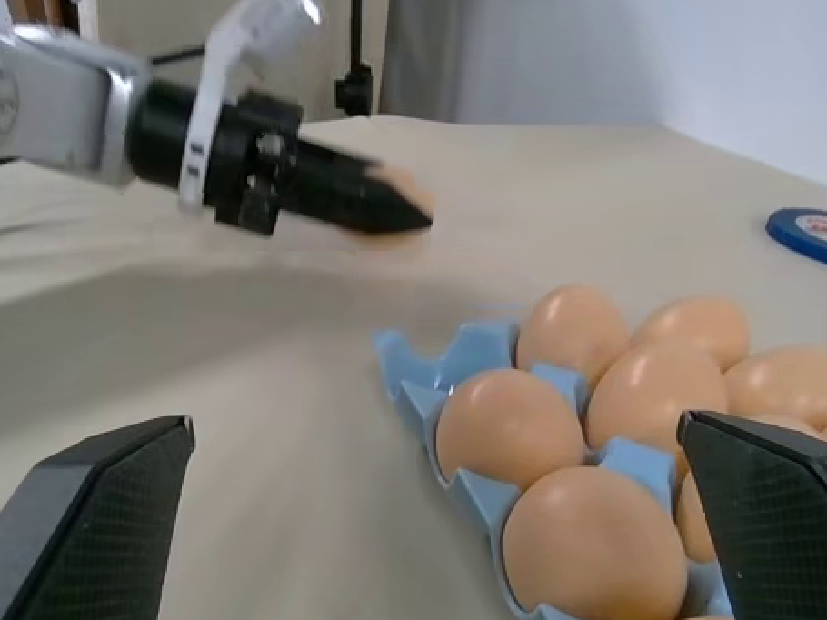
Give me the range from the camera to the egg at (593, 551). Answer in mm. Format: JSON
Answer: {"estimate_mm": 163}
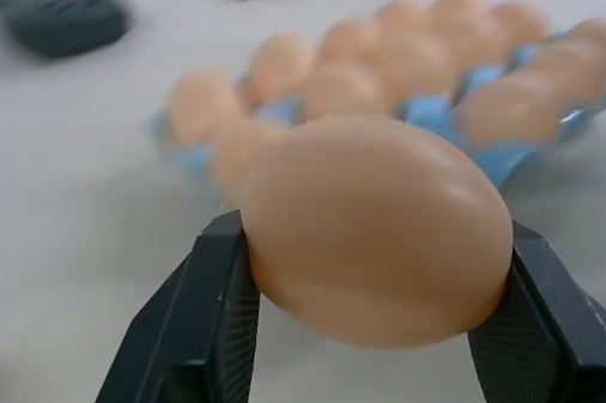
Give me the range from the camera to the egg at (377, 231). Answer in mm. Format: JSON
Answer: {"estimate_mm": 72}
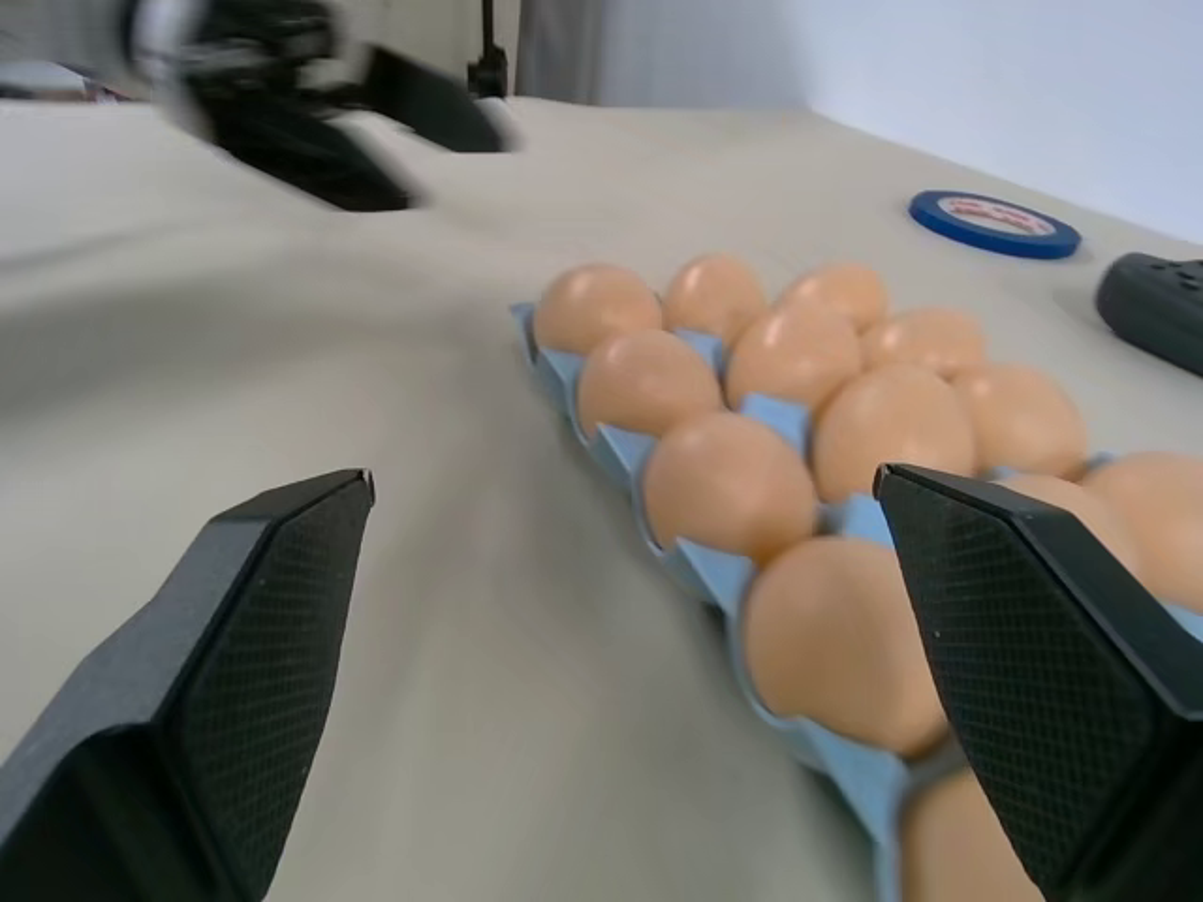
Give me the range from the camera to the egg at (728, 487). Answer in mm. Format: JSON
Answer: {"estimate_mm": 175}
